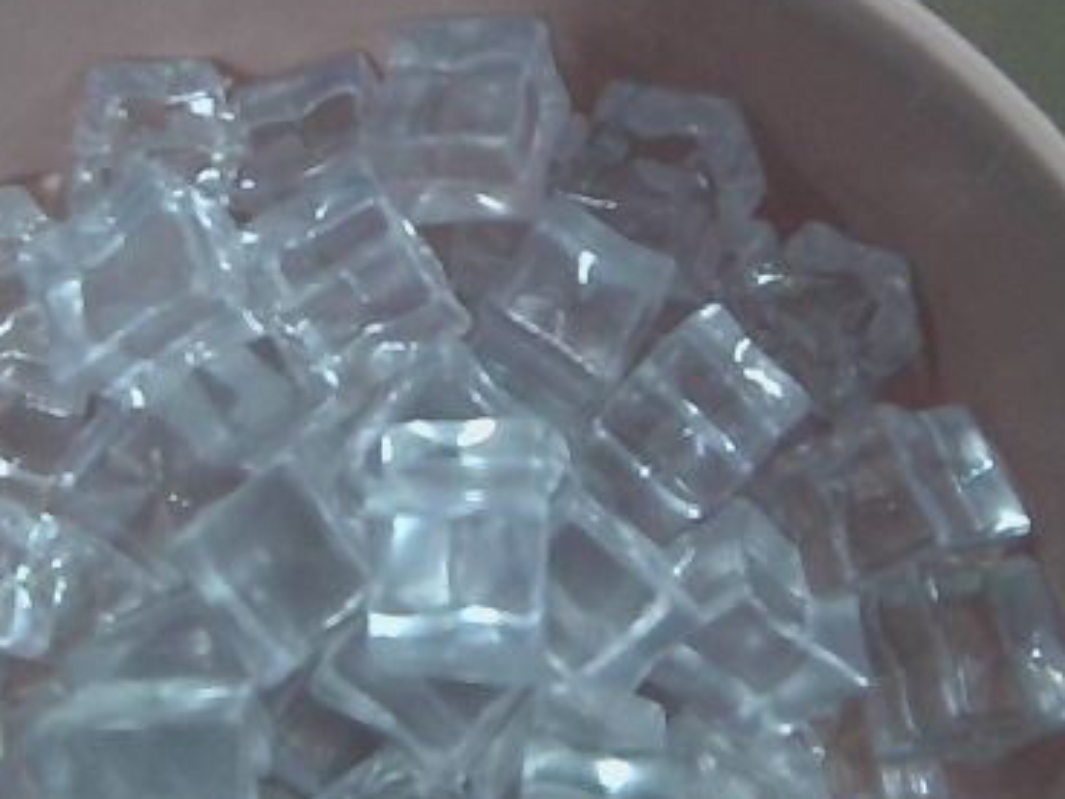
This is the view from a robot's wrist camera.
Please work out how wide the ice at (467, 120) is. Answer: Maybe 1 inch.
